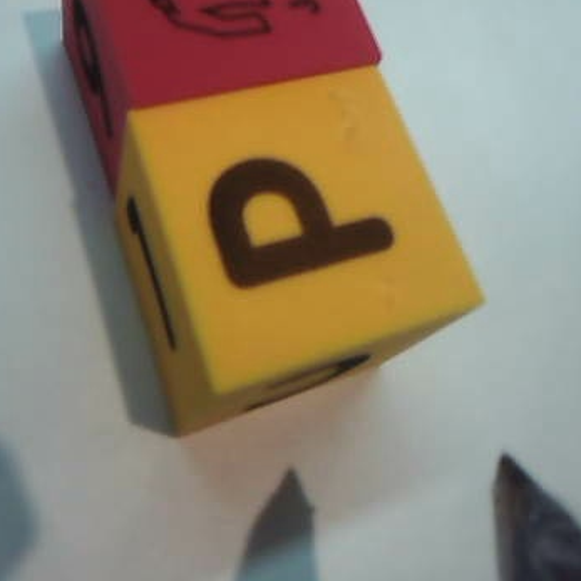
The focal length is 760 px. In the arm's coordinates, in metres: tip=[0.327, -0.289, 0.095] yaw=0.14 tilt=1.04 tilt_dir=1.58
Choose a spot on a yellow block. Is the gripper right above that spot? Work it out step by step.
Yellow block: at (295, 257)
Where the gripper would land: (159, 535)
Gap right in the picture ~ 0.013 m
Gap up in the picture ~ 0.039 m
Picture right, in the arm's axes = (cos(yaw), sin(yaw)) = (cos(0.14), sin(0.14)) = (0.990, 0.140)
Picture up, in the arm's axes = (-sin(yaw), cos(yaw)) = (-0.140, 0.990)
Move = gap right * picture right + gap up * picture up = 0.013 * (0.990, 0.140) + 0.039 * (-0.140, 0.990) = (0.007, 0.040) m
Target = tip + move = (0.327, -0.289) + (0.007, 0.040) = (0.334, -0.249) m
Length of the move = sqrt(0.007**2 + 0.040**2) = 0.041 m
Lined up (within 0.02 m)? 0.041 >= 0.02, so no
